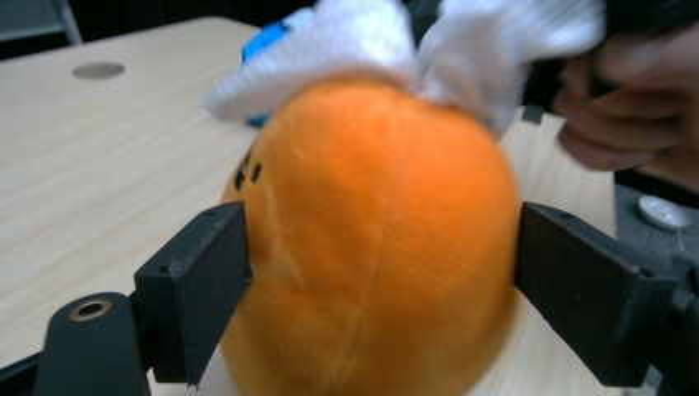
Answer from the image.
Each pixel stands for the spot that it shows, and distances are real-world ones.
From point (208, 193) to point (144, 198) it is 4.2cm.
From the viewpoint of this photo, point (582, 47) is 10.4cm away.
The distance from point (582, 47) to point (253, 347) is 12.5cm.
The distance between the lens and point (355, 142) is 9.6cm.
